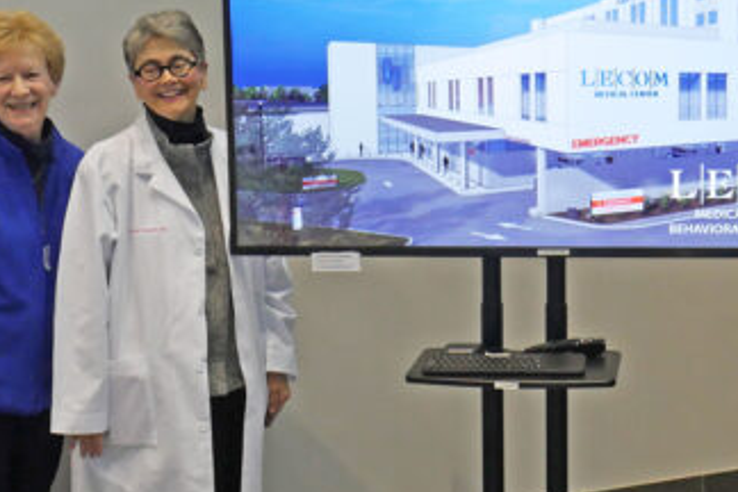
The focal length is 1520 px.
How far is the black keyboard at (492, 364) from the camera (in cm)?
312.7
